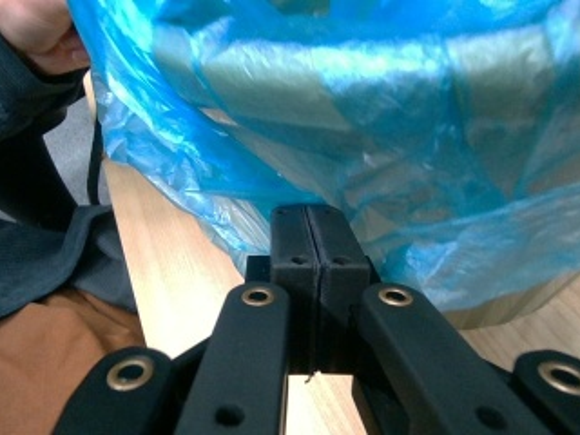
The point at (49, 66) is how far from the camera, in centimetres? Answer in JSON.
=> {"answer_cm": 26.9}
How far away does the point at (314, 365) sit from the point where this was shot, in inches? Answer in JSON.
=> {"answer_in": 3.3}
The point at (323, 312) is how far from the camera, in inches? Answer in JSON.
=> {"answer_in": 3.2}
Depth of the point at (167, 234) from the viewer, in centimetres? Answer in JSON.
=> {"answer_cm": 31.7}
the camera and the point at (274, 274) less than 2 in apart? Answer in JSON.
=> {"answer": false}
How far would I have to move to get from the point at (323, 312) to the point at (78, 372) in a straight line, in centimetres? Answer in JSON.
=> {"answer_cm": 24.3}
